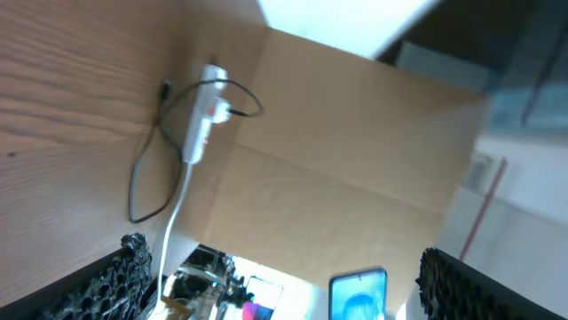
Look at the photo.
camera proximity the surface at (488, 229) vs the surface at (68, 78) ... The surface at (68, 78).
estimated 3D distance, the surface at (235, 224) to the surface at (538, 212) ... 242.1 centimetres.
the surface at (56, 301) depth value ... 6.2 centimetres.
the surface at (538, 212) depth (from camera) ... 220.7 centimetres.
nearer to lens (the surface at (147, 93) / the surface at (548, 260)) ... The surface at (147, 93).
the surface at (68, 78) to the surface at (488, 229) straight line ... 317.5 centimetres.
